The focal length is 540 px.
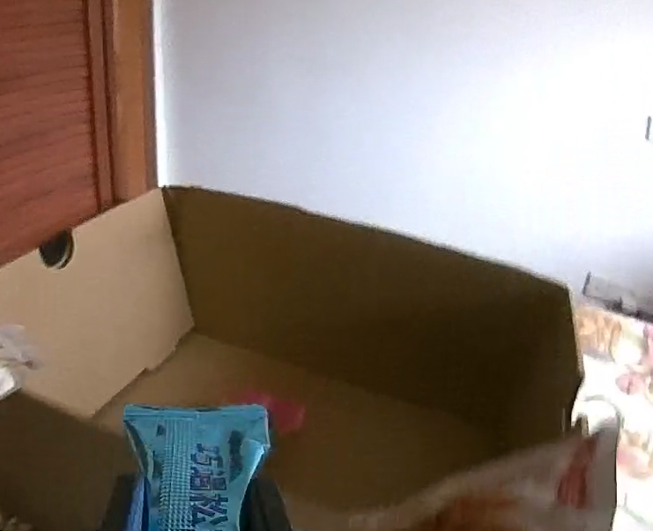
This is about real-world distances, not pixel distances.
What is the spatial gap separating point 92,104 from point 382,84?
1.10 meters

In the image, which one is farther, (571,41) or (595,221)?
(595,221)

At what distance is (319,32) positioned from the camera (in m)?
1.86

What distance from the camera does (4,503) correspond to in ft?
0.79

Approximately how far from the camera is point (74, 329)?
31.4 cm

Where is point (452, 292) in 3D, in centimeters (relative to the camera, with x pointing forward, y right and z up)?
(35.2, 8.4, -1.6)

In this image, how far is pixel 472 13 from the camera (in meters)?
1.66

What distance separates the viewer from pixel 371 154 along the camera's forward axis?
1.98 meters

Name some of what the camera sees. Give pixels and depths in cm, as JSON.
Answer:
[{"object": "white-and-red bag", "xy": [499, 517], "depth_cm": 17.7}, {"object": "open cardboard box", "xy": [384, 295], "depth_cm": 37.1}, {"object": "pink snack", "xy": [284, 409], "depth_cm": 33.6}, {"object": "blue snack packet", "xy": [196, 507], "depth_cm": 10.5}]

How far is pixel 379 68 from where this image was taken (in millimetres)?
1844

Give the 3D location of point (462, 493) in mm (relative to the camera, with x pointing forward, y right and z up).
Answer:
(207, 60, -91)

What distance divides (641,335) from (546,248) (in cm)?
84.2

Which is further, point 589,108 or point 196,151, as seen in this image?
point 196,151

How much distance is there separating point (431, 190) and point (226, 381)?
5.481 feet

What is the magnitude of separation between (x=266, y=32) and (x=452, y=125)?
2.469 ft

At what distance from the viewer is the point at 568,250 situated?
6.034ft

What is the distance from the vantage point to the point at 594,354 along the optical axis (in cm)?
102.0

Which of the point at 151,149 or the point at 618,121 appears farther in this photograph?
the point at 151,149
